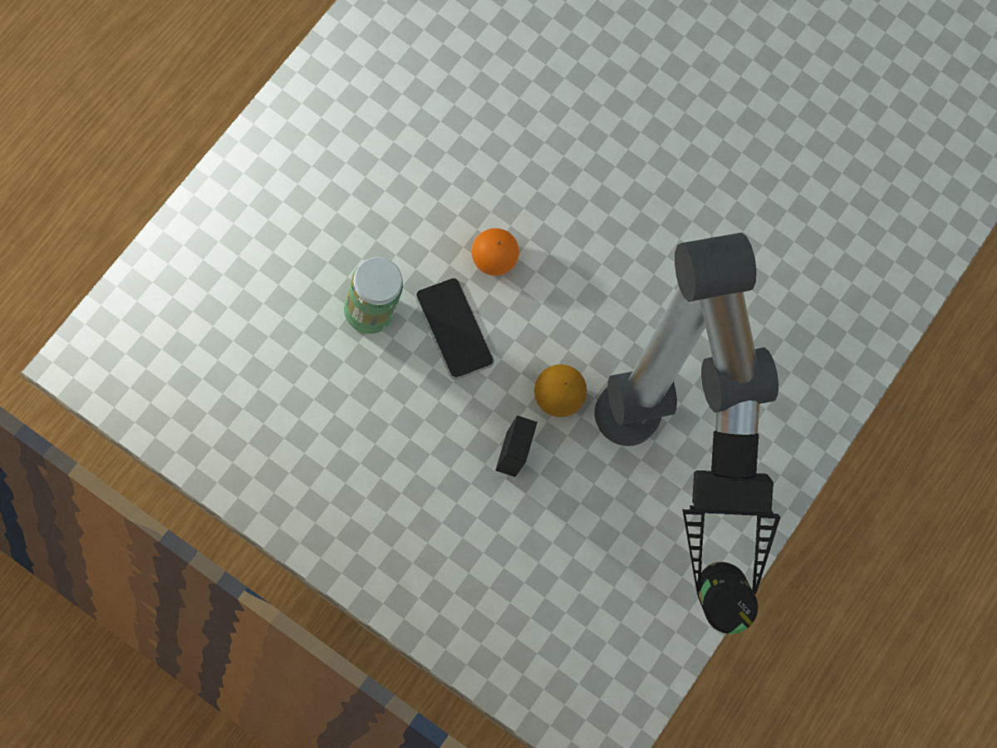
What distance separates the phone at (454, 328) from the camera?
Around 3.06m.

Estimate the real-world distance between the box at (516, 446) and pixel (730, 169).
Around 0.63m.

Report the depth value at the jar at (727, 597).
Around 2.67m.

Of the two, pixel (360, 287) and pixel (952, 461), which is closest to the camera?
Pixel (360, 287).

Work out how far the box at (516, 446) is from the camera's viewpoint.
Around 2.93m.

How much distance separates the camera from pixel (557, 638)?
Around 2.95m.

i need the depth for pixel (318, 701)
Around 2.81m.

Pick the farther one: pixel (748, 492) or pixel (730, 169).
Pixel (730, 169).

